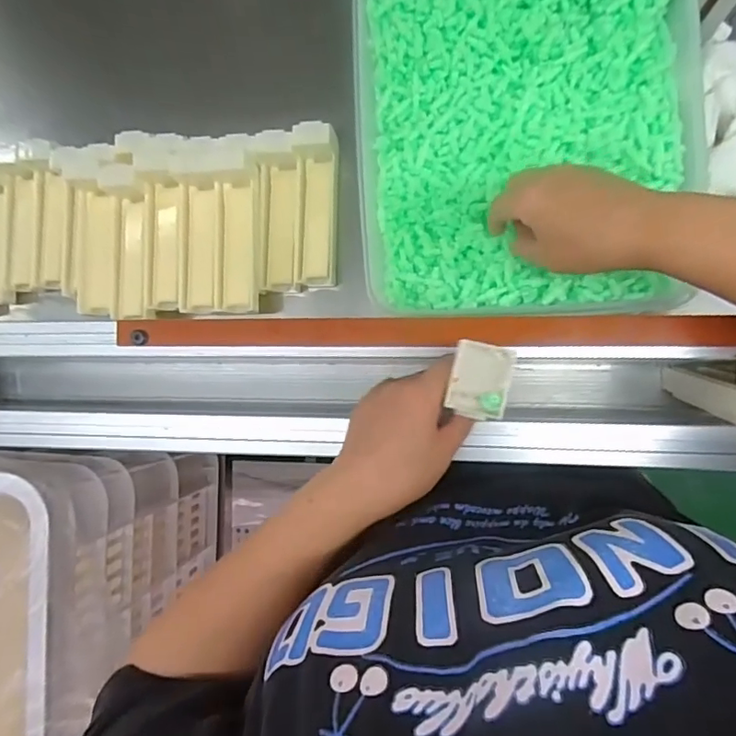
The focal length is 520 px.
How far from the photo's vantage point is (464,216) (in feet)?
1.448

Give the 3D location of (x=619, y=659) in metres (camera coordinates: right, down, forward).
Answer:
(0.097, 0.113, 0.202)

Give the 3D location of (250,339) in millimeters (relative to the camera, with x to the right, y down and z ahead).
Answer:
(-89, -22, 395)

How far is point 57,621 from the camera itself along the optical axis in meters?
0.413

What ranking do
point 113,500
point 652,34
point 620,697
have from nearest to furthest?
point 620,697, point 652,34, point 113,500

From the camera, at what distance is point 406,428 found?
0.324 m

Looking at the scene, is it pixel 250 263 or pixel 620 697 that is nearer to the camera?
pixel 620 697

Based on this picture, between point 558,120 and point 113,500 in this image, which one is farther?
point 113,500

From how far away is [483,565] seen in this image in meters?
0.254

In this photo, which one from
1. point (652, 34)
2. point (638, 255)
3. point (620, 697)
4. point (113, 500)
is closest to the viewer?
point (620, 697)

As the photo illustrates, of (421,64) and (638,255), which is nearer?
(638,255)

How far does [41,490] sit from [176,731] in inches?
9.55

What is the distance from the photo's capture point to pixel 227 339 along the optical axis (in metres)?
0.398

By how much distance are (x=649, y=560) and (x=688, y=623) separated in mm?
30

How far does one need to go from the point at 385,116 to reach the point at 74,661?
51.9 centimetres

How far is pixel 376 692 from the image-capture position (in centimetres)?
21.1

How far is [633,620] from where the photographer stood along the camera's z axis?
21.0 cm

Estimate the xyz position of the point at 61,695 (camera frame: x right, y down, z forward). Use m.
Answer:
(-0.243, 0.260, 0.414)

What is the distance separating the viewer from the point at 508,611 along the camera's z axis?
0.735 feet

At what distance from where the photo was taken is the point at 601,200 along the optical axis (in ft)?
0.992

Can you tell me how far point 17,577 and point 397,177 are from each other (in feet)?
1.409

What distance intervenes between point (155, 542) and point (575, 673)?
492 mm

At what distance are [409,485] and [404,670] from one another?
117mm
